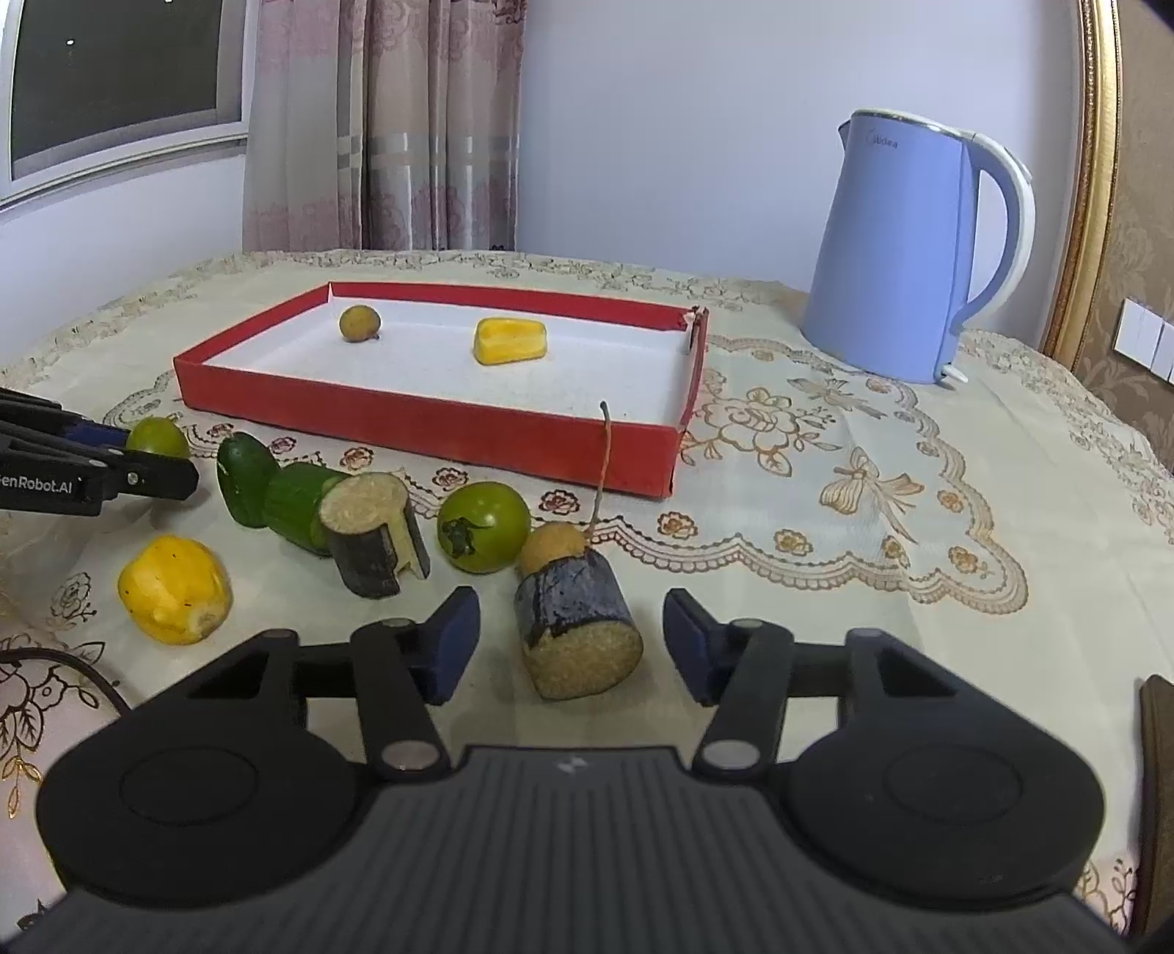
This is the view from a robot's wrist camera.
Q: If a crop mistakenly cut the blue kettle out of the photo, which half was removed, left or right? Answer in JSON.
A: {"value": "right"}
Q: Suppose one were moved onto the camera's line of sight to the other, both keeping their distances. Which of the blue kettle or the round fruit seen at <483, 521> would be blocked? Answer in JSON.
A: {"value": "the blue kettle"}
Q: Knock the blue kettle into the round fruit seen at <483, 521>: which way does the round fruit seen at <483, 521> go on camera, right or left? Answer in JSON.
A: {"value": "left"}
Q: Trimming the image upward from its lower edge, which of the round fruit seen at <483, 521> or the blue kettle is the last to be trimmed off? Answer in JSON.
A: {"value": "the blue kettle"}
